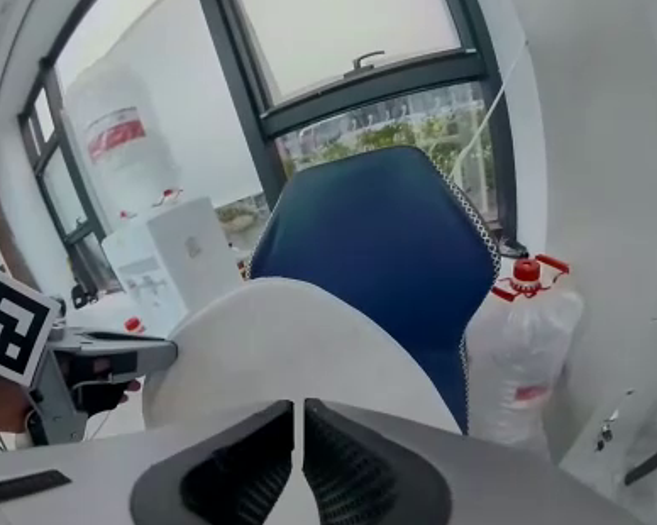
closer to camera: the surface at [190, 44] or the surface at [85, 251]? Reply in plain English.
That would be the surface at [190, 44].

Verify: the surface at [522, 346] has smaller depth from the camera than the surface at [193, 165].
yes

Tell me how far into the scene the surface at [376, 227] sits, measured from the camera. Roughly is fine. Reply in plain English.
It's 456mm away.

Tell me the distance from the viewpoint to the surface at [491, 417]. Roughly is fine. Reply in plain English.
Approximately 546mm.

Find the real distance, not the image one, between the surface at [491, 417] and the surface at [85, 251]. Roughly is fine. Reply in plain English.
It's about 3343mm.

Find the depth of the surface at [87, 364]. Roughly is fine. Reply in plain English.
Around 148mm.

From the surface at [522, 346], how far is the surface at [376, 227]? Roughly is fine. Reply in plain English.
Just about 468mm.

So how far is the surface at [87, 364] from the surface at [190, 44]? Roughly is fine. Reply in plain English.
1503mm

